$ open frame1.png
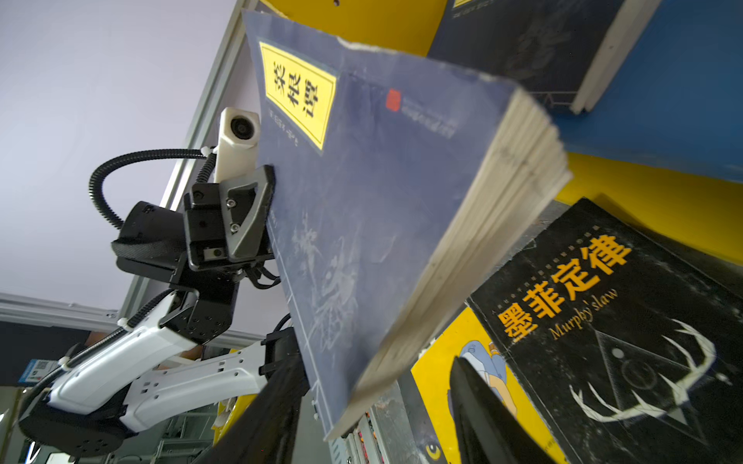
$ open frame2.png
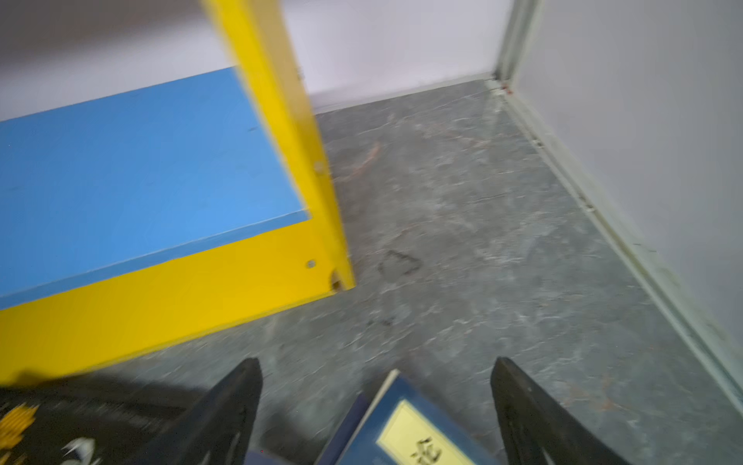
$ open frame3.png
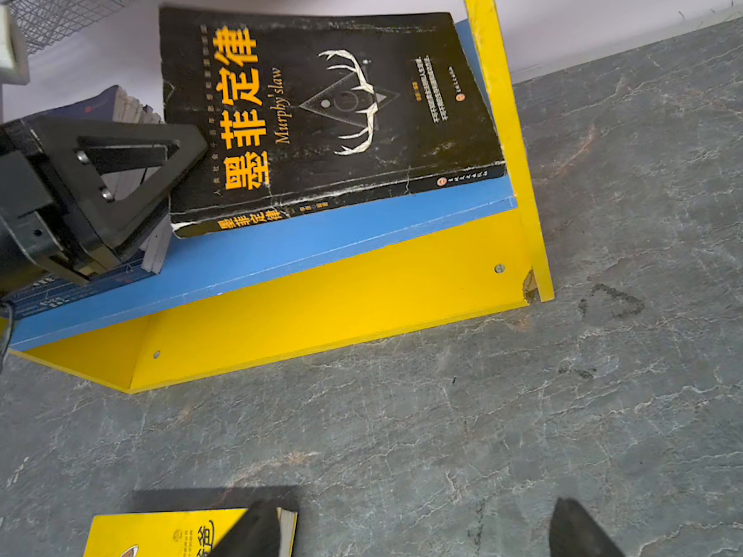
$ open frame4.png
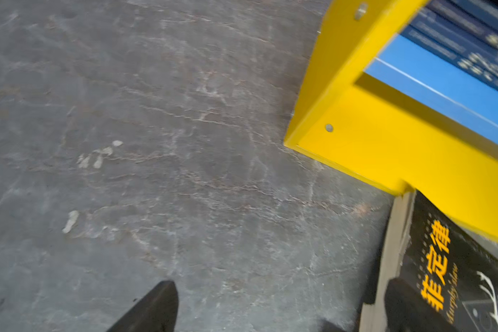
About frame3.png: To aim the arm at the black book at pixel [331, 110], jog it 2 inches left and 2 inches up.
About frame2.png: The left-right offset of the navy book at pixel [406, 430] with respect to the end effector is 1 inch right.
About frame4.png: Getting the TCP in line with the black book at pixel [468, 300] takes 8 inches right and 6 inches down.
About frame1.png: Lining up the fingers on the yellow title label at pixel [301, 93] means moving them 1 inch left and 3 inches up.
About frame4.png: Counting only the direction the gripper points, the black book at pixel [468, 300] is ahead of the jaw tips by 4 inches.
